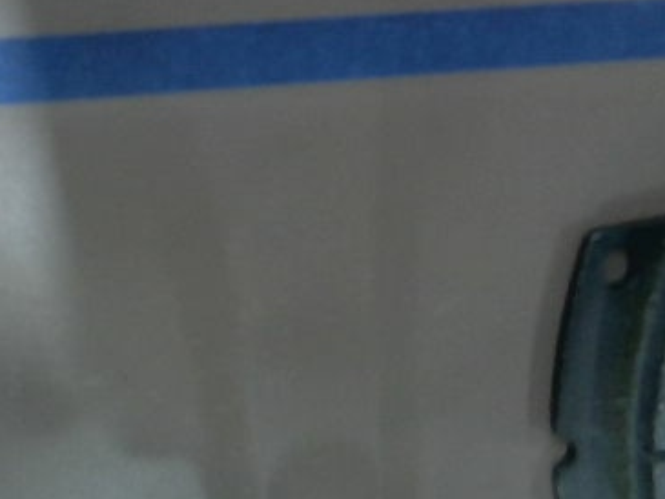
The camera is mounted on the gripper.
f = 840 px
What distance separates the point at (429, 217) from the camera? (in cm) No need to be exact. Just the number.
15

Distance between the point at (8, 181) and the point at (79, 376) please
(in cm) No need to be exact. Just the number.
4

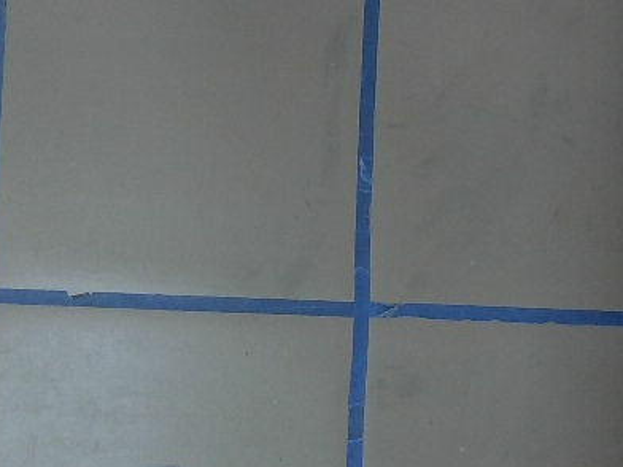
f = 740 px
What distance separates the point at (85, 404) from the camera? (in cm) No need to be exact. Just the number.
49

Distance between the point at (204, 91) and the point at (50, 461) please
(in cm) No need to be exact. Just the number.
26

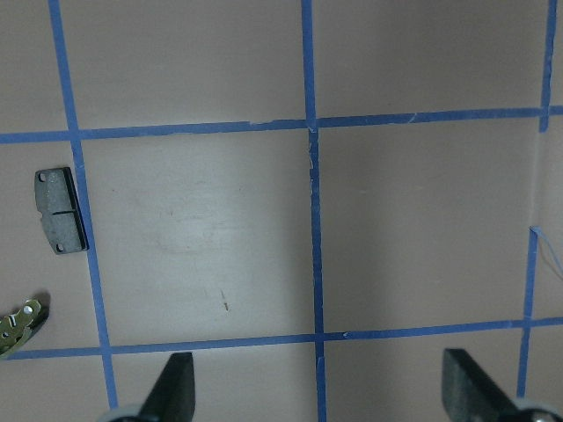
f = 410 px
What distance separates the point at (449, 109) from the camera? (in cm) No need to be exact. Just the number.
42

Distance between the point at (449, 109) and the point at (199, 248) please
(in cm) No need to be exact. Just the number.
30

